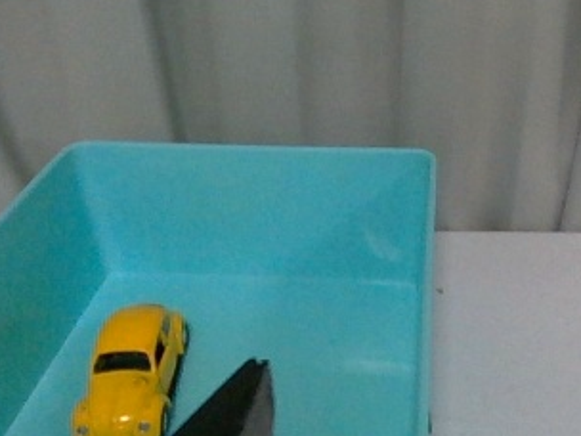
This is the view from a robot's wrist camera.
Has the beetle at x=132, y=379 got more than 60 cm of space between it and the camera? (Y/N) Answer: N
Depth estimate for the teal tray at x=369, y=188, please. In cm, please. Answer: ~49.2 cm
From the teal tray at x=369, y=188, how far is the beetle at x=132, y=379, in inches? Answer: ~7.2 in
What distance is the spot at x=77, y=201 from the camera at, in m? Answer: ~0.532 m
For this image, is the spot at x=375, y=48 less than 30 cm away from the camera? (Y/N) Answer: N
